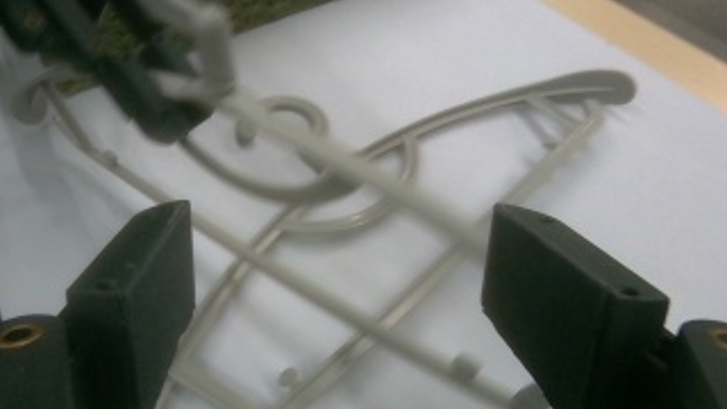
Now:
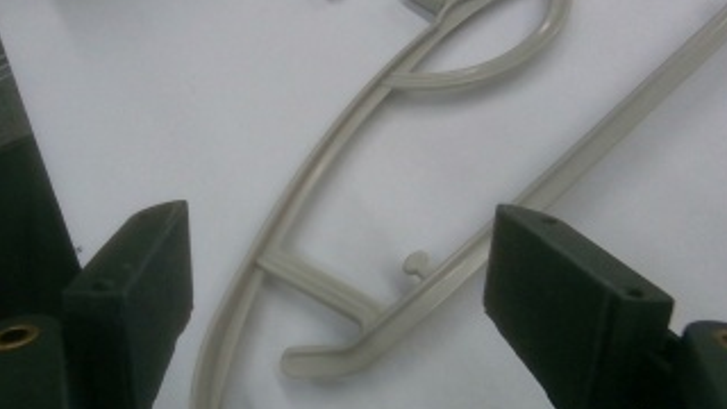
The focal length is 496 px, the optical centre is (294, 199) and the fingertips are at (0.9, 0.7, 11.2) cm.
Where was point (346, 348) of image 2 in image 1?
out of view
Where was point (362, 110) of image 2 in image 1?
[259, 247]
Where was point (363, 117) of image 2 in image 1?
[259, 252]
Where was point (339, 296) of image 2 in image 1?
[229, 402]
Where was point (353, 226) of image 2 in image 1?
[245, 342]
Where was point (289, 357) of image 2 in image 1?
out of view
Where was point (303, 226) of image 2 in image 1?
[209, 339]
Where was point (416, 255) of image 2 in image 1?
[288, 371]
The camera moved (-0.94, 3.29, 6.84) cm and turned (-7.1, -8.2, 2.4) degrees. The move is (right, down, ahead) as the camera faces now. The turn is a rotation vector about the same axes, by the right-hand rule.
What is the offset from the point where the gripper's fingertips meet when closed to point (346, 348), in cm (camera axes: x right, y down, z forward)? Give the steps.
Same point in image 1: out of view, so can't triangulate
Depth ≈ 17.3 cm
Right of the camera = (x - centre x) × depth / focal length = (346 - 294) × 17.3 / 496 = 1.8 cm
Down from the camera = (y - centre y) × depth / focal length = (348 - 199) × 17.3 / 496 = 5.2 cm
From the fingertips = (right, down, depth) - fingertips = (1.8, 5.2, 17.3) - (0.9, 0.7, 11.2) = (0.9, 4.5, 6.1) cm
Between the fingers? no
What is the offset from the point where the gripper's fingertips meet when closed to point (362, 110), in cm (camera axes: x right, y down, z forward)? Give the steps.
Same point in image 1: (259, 247)
Lens distortion: small
Without the rotation = (259, 247) rotated by (7.1, 8.2, -2.4) degrees = (331, 185)
Parallax in y = 185 - 110 = 75 px
Pixels from centre = 185 - 199 = -14 px
Depth = (focal length × move down - pixels from centre × move ahead) / parallax = (496 × 3.29 - (-14) × 6.84) / 75 = (1631.84 - (-95.76)) / 75 = 1727.6 / 75 = 23.0 cm
Right of the camera = (x - centre x) × depth / focal length = (362 - 294) × 23.0 / 496 = 3.2 cm
Down from the camera = (y - centre y) × depth / focal length = (110 - 199) × 23.0 / 496 = -4.1 cm
From the fingertips = (right, down, depth) - fingertips = (3.2, -4.1, 23.0) - (0.9, 0.7, 11.2) = (2.3, -4.8, 11.8) cm
Between the fingers? no
